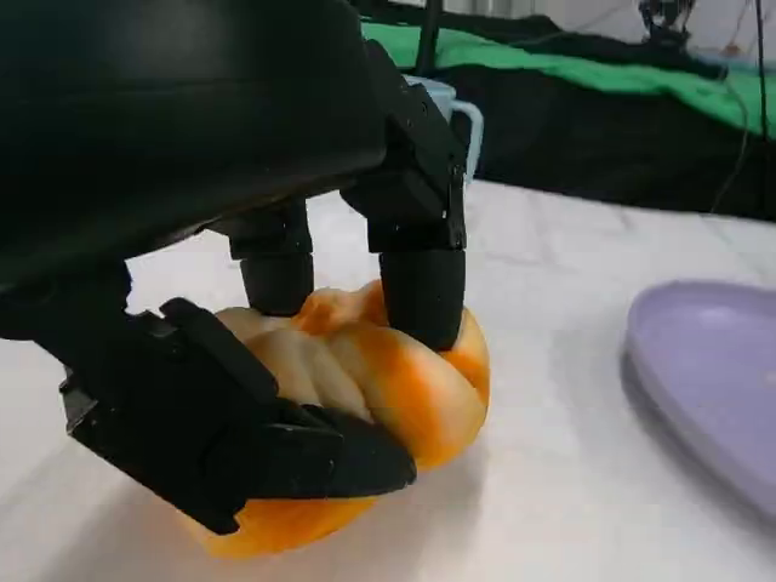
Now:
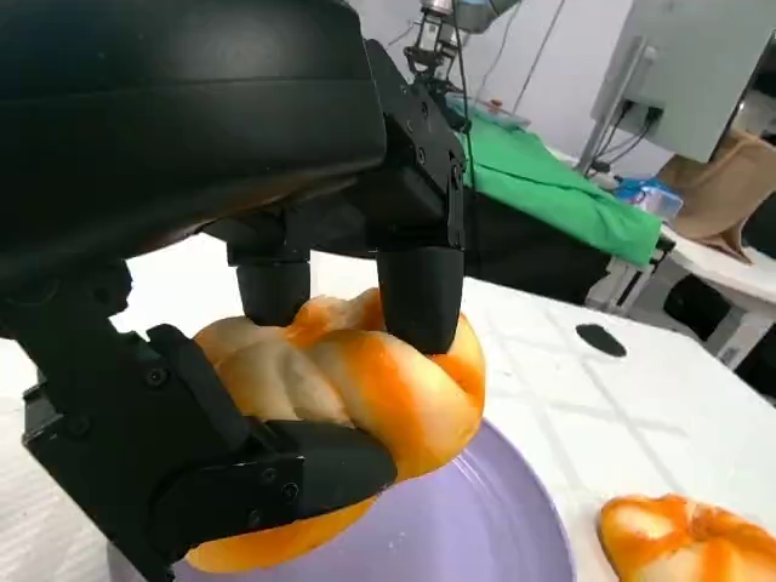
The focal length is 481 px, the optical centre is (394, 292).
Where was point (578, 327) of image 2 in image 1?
out of view
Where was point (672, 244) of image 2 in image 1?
out of view
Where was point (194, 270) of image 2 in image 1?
[536, 228]
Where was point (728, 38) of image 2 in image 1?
out of view
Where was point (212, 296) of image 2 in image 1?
[564, 248]
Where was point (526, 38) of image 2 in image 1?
out of view
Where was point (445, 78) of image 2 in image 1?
[681, 28]
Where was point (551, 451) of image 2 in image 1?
out of view
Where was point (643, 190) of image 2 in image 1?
out of view
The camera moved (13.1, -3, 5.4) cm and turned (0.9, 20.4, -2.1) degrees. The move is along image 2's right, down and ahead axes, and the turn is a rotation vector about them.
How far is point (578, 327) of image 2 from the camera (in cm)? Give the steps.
In image 1: out of view, so can't triangulate
Depth by eye ≈ 54.6 cm
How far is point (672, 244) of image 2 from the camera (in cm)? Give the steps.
In image 1: out of view, so can't triangulate
Depth by eye ≈ 76.9 cm
